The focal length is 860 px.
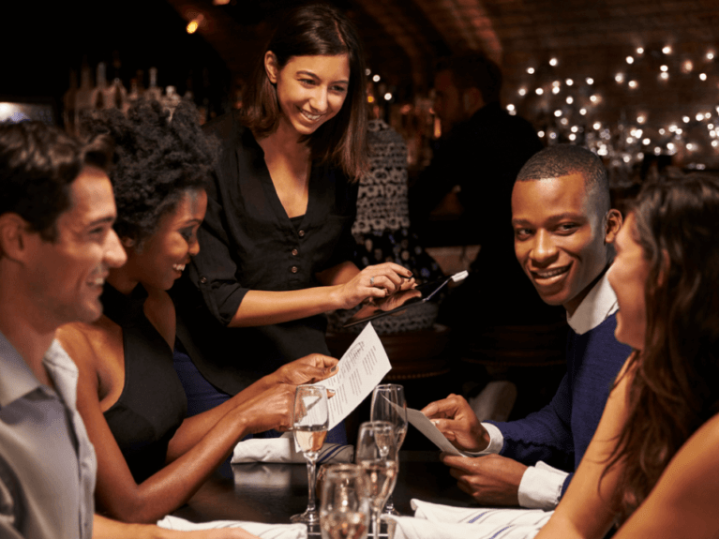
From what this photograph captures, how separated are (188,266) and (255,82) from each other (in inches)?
20.2

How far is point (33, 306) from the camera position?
109 cm

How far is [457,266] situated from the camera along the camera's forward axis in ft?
15.9

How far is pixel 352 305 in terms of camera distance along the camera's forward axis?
7.31 feet

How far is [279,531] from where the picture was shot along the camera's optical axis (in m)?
1.39

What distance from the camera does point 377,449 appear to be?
4.62 ft

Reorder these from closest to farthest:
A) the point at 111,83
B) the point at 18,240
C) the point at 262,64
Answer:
the point at 18,240 → the point at 262,64 → the point at 111,83

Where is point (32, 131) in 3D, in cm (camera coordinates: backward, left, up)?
(-107, 40, 17)

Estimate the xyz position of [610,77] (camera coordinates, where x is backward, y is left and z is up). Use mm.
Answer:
(-7499, -2202, 1685)

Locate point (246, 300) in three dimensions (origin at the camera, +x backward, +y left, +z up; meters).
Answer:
(-2.16, 0.28, -0.08)

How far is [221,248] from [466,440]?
31.9 inches

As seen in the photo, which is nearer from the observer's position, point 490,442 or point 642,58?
point 490,442

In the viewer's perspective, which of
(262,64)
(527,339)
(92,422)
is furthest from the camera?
(527,339)

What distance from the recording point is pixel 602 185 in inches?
73.3

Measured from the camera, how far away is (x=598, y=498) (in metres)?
1.34

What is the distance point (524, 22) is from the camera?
776 cm

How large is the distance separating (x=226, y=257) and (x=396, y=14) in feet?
21.4

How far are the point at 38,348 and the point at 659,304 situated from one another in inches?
32.6

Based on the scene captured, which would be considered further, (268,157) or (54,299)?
(268,157)

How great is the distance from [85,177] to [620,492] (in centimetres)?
91

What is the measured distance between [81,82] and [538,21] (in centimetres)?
394

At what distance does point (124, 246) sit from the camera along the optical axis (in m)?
1.66

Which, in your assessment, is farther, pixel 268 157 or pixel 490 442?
pixel 268 157
